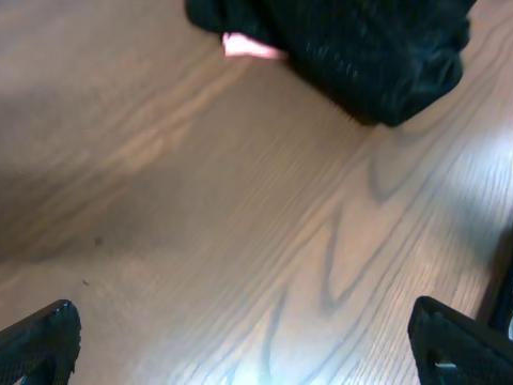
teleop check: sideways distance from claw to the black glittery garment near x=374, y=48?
Right by 14.8 cm.
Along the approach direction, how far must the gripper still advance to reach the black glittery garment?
33.5 cm.
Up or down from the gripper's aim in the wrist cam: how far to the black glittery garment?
Up by 4.8 cm.
